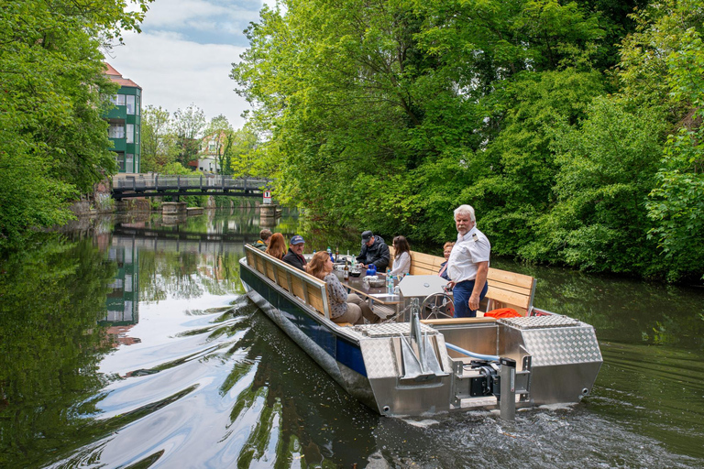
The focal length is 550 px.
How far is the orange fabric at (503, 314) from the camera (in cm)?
586.9
